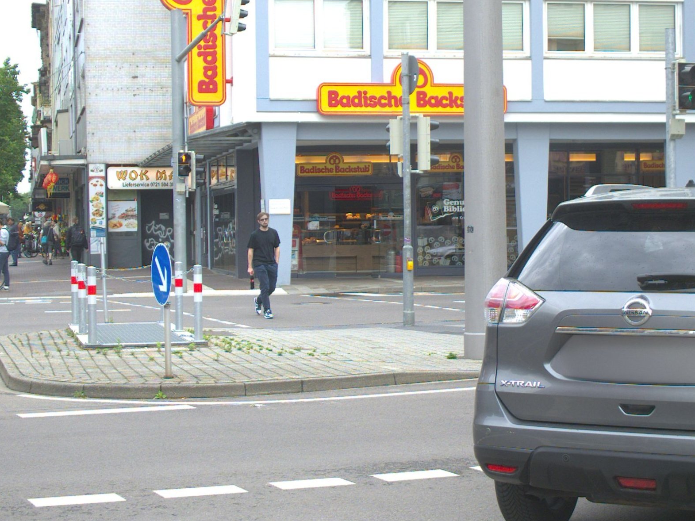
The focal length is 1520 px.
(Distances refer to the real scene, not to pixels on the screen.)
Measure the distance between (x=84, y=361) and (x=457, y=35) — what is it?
20.7 m

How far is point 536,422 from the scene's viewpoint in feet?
20.5

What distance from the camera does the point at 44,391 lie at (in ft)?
47.5

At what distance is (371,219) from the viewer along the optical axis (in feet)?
150

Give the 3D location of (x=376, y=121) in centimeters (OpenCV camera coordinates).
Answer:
(67, -321, 3528)

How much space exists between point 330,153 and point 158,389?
28703 millimetres

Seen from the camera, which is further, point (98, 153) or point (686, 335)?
point (98, 153)

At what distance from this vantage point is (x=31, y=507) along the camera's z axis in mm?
8329

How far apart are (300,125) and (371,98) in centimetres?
176

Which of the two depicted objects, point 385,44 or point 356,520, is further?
point 385,44

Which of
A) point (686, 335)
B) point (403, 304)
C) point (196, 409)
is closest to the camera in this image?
point (686, 335)

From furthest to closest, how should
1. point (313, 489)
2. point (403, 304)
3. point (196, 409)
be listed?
1. point (403, 304)
2. point (196, 409)
3. point (313, 489)

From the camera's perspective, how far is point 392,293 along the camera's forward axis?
32398 millimetres

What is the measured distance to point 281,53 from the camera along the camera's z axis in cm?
3464

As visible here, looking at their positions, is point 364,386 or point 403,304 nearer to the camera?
point 364,386

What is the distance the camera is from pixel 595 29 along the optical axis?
119 ft

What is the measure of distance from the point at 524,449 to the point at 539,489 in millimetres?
212

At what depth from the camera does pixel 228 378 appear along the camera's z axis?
47.3ft

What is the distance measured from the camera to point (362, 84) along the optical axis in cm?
3475

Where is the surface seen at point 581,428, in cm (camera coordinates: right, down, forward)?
(97, 69, 632)

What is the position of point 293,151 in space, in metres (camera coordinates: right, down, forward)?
(-1.24, -2.50, 35.02)

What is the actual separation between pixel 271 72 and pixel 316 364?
63.7ft

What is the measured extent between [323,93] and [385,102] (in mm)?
1465
